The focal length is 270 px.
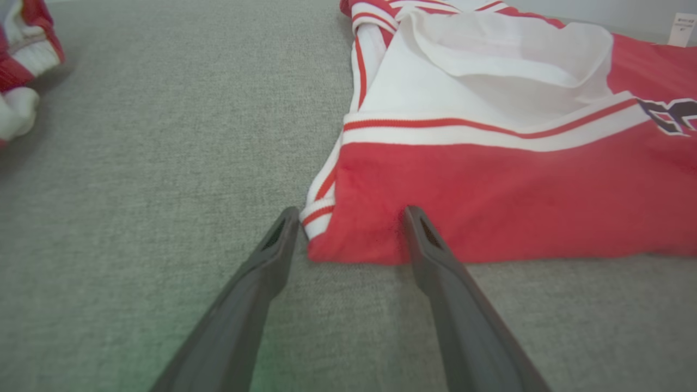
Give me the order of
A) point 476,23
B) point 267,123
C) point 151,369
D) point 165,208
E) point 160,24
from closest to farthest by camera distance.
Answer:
1. point 151,369
2. point 165,208
3. point 267,123
4. point 476,23
5. point 160,24

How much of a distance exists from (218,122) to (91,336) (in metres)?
0.10

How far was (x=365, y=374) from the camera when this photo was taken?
0.275ft

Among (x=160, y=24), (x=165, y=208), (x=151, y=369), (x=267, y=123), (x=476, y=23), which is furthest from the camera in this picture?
(x=160, y=24)

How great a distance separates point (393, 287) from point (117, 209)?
0.11 metres

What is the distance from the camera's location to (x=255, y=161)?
0.12 meters

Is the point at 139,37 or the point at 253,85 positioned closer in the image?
the point at 253,85

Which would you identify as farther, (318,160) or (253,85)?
(253,85)

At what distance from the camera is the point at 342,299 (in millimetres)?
94

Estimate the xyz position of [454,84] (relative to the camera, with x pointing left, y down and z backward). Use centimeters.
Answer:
(-5.5, -6.6, -13.9)

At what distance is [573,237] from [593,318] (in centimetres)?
3.3

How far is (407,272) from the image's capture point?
101 millimetres

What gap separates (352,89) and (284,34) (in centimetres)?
8.1

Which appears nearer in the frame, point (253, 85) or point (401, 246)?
point (401, 246)

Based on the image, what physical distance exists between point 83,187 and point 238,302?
0.10m

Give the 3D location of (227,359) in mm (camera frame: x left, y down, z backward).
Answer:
(27, 34, -57)

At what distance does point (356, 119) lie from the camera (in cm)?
11.5

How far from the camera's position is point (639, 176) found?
0.395 feet

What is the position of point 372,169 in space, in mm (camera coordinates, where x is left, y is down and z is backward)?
(-9, -16, -110)

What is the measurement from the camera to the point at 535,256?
0.358ft

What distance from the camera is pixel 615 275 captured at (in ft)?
0.36

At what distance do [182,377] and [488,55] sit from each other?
7.68 inches

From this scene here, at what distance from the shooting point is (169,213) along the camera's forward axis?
102 millimetres
